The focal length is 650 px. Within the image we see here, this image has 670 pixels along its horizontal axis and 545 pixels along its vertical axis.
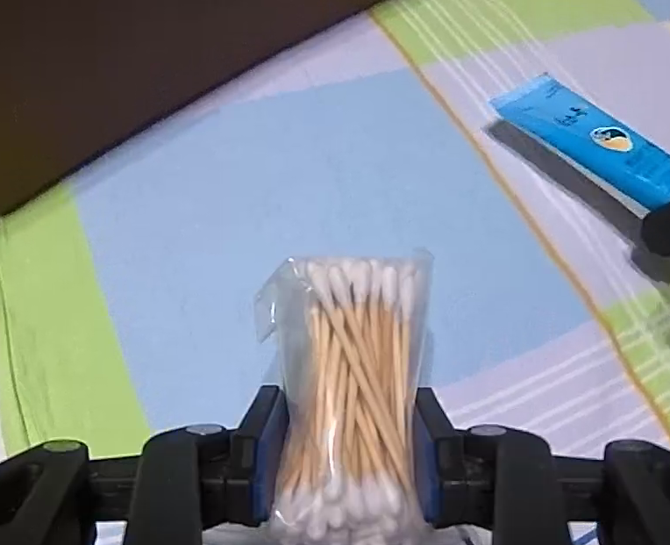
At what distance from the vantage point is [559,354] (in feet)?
0.75

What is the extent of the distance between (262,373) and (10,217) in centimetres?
12.2

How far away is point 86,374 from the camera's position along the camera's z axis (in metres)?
0.21

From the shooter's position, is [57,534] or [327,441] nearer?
[57,534]

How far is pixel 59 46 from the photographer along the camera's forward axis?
0.20 meters

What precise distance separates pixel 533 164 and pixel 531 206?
23 millimetres

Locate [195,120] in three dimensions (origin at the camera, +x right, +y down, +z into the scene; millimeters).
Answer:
(-60, -65, 272)

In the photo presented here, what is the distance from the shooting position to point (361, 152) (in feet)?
0.88

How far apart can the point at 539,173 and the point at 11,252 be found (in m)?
0.22

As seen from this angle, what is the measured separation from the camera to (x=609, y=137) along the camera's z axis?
24.7 centimetres

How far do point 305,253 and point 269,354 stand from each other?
4.3cm

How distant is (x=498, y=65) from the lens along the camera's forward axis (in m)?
0.30

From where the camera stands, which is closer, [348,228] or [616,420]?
[616,420]

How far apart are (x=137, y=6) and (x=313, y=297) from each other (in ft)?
0.43

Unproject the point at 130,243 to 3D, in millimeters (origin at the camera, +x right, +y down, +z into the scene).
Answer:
(-77, -11, 239)

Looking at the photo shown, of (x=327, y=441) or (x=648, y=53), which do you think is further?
(x=648, y=53)

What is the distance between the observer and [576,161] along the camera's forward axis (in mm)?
249

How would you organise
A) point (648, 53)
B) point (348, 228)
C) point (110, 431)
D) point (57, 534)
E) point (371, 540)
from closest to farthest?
point (57, 534)
point (371, 540)
point (110, 431)
point (348, 228)
point (648, 53)

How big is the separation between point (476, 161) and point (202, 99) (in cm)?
12.3

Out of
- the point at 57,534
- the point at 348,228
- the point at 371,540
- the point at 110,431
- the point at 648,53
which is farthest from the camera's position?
the point at 648,53

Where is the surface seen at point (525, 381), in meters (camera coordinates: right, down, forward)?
(0.067, 0.039, 0.222)

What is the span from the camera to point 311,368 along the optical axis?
151mm

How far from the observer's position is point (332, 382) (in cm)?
14.8
